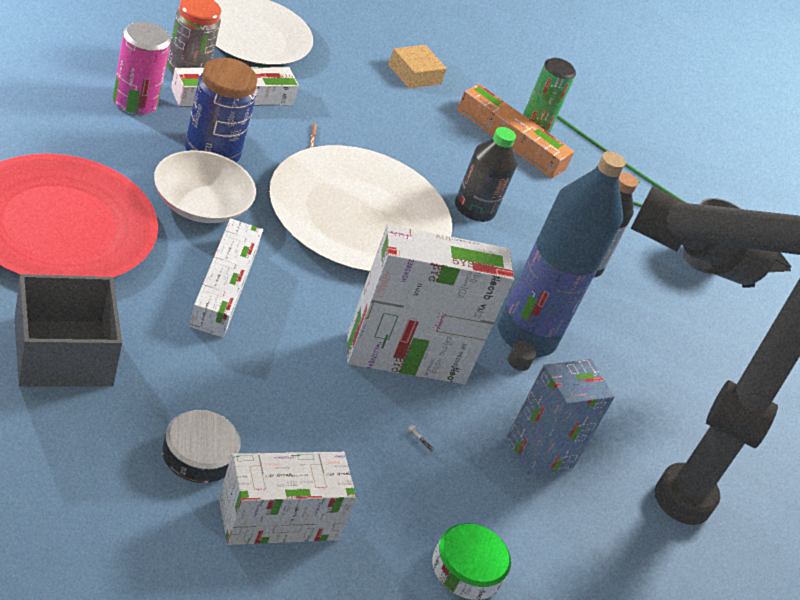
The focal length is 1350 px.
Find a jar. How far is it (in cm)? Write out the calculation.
Position in the image: (222, 108)
Endpoints: (211, 152), (234, 59)
Size in pixels = √((234 − 211)² + (152 − 59)²) = 96 px
Actual size ≈ 13.3 cm
Depth = focal length × actual size / size in pixels = 1350 × 13.3 / 96 = 187.0 cm
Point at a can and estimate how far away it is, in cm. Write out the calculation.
Position in the image: (200, 446)
Endpoints: (189, 480), (212, 412)
Size in pixels = √((212 − 189)² + (480 − 412)²) = 72 px
Actual size ≈ 8.5 cm
Depth = focal length × actual size / size in pixels = 1350 × 8.5 / 72 = 159.4 cm
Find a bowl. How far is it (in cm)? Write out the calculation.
Position in the image: (204, 186)
Endpoints: (156, 187), (254, 187)
Size in pixels = 254 − 156 = 98 px
Actual size ≈ 13.4 cm
Depth = focal length × actual size / size in pixels = 1350 × 13.4 / 98 = 184.6 cm
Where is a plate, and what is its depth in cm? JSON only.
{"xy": [71, 217], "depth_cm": 175.8}
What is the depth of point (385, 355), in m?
1.704
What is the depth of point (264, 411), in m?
1.619
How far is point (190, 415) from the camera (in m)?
1.537
